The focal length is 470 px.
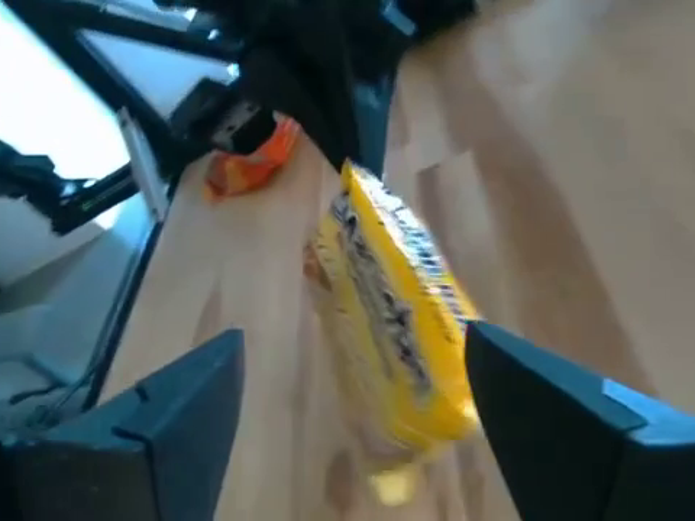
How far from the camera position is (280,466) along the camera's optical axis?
272 mm

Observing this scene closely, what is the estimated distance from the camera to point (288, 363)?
0.318 m

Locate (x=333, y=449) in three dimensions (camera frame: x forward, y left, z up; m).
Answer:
(0.263, 0.008, -0.106)

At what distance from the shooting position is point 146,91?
560 millimetres

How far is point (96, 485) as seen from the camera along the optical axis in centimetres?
4.4

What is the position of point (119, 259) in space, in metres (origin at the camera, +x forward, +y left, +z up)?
(2.244, 1.135, 0.004)

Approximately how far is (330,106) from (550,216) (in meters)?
0.159

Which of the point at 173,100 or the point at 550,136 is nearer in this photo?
the point at 550,136

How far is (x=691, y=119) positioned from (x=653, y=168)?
3.9 cm

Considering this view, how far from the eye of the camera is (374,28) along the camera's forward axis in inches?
8.18

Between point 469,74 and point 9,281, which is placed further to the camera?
point 9,281

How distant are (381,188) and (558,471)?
13.8 centimetres

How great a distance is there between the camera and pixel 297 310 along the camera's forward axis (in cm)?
34.6

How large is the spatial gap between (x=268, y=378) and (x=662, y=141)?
0.281m

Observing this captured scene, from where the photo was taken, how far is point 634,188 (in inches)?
10.65

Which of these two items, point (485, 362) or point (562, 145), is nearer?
point (485, 362)

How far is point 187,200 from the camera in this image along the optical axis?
22.22 inches

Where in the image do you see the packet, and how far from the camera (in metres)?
(403, 313), 0.179 metres
